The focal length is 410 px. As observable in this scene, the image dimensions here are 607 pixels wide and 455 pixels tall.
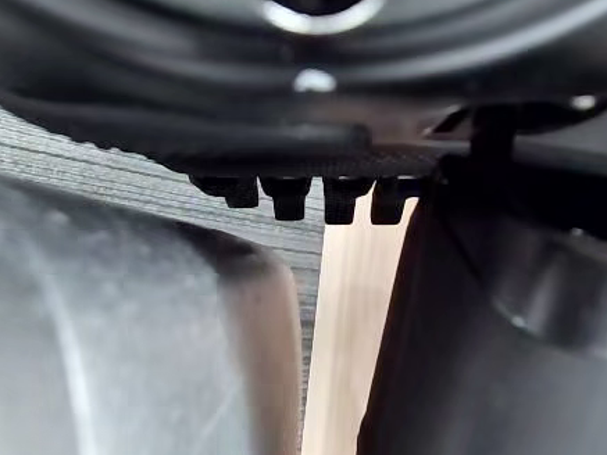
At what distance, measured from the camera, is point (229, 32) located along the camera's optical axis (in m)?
0.047

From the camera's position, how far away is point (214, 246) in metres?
0.089

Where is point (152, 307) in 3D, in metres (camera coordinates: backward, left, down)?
(-0.067, 0.024, 0.013)

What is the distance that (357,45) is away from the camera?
0.047 m

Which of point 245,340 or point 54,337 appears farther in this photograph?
point 245,340

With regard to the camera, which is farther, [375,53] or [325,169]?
[325,169]

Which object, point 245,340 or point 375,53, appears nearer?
point 375,53

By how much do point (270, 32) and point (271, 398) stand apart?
0.067 m

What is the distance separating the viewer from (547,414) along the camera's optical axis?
0.046 metres

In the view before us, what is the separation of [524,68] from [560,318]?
2.9 centimetres

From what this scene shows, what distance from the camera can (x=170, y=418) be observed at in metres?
0.062

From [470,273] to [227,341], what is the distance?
46 millimetres

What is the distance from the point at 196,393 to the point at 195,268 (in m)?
0.022

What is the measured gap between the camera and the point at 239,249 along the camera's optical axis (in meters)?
0.101

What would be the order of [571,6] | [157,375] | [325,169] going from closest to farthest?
[571,6]
[157,375]
[325,169]

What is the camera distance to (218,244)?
0.302ft

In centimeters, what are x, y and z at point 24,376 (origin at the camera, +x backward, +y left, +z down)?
(-5.0, 3.2, 1.7)

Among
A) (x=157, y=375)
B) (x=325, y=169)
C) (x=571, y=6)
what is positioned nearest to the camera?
(x=571, y=6)

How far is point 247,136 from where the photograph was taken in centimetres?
6.0

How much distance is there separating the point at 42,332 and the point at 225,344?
0.031m

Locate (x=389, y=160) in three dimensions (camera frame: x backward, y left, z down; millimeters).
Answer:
(-71, -15, -12)

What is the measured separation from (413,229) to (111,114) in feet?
0.160

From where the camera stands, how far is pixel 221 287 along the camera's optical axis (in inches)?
3.21
